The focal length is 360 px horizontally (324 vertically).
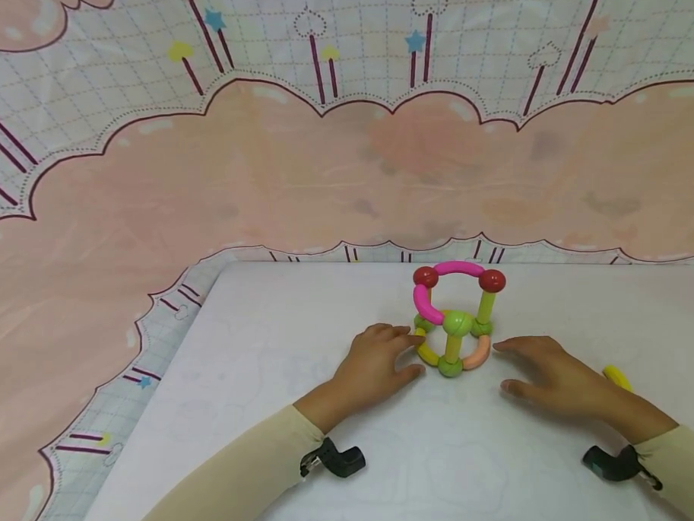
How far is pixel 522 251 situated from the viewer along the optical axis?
620 millimetres

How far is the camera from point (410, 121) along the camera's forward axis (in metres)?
0.437

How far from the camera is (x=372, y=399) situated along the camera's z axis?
1.505 ft

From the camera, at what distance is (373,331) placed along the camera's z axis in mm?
527

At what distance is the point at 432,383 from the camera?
513 mm

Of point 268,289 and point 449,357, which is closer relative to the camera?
point 449,357

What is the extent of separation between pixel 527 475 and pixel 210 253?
1.981 ft

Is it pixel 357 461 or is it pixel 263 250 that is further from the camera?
pixel 263 250

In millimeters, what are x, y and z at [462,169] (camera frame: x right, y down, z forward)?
(158, -138, 485)

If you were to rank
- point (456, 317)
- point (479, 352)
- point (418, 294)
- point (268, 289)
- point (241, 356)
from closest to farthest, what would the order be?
point (456, 317) → point (418, 294) → point (479, 352) → point (241, 356) → point (268, 289)

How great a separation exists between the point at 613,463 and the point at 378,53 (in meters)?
0.554

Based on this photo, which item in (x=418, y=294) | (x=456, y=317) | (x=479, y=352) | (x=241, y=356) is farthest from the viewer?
(x=241, y=356)

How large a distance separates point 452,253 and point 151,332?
1.690 feet

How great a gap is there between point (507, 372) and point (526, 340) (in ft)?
0.227

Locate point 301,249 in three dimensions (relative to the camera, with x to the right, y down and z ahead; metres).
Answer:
(-0.085, -0.024, 0.701)

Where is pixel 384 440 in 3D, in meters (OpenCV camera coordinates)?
(0.049, 0.259, 0.473)

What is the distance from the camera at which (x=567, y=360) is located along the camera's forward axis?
437 millimetres

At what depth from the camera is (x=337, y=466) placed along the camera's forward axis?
1.376ft

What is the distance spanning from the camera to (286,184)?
21.95 inches

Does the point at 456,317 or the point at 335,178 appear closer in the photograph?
the point at 456,317

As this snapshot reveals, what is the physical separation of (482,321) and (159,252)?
1.662 feet

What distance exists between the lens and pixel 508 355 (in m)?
0.522

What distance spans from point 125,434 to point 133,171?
41.4cm
